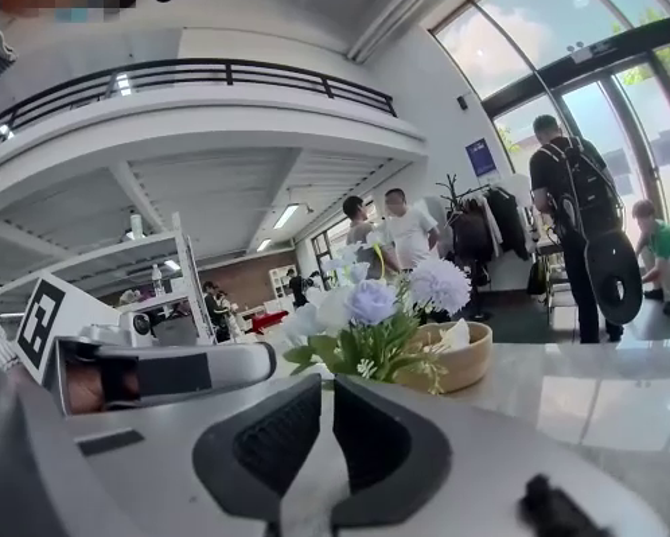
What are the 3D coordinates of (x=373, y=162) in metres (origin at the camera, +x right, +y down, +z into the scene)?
(0.699, -1.904, 3.398)

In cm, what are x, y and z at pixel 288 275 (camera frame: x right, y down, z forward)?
(-119.7, 17.2, 513.6)

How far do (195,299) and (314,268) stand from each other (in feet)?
12.126

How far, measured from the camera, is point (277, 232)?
4.518 meters

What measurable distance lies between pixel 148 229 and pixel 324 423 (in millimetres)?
3976

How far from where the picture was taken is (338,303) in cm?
16.7

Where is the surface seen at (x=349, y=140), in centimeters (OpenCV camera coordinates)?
(17.2, -144.7, 209.2)

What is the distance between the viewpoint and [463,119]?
2258 mm

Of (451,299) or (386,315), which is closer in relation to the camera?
(386,315)

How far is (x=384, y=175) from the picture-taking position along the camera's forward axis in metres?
3.655

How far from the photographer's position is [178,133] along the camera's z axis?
1.201 metres

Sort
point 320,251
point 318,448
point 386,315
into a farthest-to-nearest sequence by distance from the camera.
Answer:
point 320,251, point 318,448, point 386,315

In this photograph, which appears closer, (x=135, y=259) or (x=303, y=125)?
(x=135, y=259)

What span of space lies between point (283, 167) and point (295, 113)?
0.948 metres

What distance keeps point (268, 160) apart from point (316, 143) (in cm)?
83.3

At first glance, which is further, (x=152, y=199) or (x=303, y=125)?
(x=152, y=199)

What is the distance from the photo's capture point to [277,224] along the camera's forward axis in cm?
410.4

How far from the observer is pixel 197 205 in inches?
110.96

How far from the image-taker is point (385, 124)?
2315mm

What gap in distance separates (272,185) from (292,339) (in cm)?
333.8

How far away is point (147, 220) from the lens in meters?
2.189

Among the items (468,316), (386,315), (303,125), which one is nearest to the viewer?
(386,315)

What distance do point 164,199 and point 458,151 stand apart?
167.91 inches
